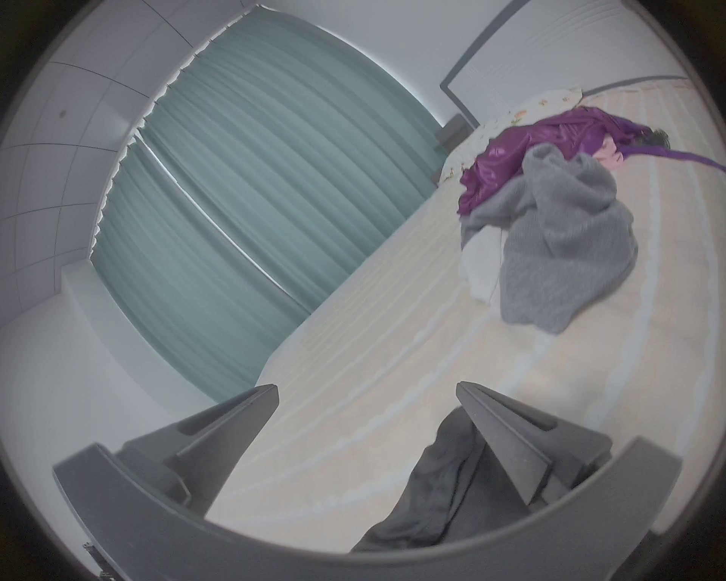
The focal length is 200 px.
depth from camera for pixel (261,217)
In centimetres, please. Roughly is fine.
123 centimetres

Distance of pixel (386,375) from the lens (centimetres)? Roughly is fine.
28 centimetres

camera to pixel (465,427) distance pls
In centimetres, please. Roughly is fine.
12 centimetres

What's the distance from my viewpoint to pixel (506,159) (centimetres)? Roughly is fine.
20 centimetres

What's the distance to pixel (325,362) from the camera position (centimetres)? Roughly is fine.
47 centimetres

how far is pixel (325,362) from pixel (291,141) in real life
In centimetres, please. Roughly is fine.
140 centimetres

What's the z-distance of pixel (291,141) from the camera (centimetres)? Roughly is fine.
109 centimetres

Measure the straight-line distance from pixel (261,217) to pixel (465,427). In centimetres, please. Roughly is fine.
149 centimetres

